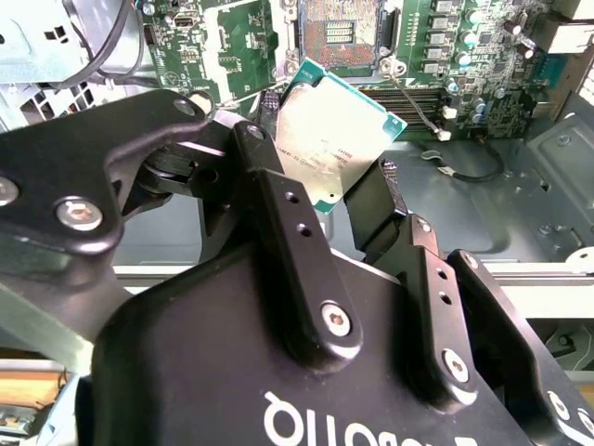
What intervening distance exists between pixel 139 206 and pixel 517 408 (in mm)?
115

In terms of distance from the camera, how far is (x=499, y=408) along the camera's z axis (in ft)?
0.264

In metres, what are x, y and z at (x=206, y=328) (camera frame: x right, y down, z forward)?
(-0.015, 0.018, 0.063)

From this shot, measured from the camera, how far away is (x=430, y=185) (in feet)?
0.942

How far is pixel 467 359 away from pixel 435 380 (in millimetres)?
12

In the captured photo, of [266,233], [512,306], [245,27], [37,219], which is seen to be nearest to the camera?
[37,219]

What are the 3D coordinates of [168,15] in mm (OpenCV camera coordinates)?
(-89, -145, 255)

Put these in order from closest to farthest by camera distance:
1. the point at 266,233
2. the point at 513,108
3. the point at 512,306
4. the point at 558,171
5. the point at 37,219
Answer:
the point at 37,219 → the point at 266,233 → the point at 512,306 → the point at 558,171 → the point at 513,108

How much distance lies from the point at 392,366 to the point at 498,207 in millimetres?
229

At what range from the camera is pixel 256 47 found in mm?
273

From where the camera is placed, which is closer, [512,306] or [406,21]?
[512,306]

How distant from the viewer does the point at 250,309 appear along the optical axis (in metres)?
0.070

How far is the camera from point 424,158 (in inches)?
12.06

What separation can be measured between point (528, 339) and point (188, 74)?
0.281 m

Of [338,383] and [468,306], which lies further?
[468,306]

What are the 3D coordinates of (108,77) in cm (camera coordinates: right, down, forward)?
(-15.6, -12.0, 30.4)

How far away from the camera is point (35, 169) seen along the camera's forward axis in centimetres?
6.5

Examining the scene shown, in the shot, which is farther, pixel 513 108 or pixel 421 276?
pixel 513 108

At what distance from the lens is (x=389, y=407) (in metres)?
0.067

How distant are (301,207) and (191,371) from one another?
1.88 inches

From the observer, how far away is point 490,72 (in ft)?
0.916

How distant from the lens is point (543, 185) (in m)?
0.247

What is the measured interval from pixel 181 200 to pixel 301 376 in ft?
0.780
